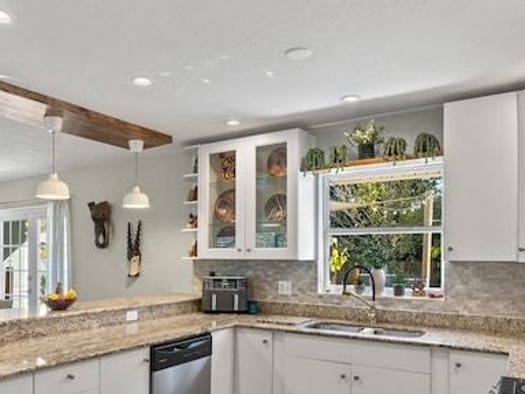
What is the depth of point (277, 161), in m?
3.71
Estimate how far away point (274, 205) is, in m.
3.71
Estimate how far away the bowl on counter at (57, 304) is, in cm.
308.8
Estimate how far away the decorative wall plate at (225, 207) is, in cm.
397.3
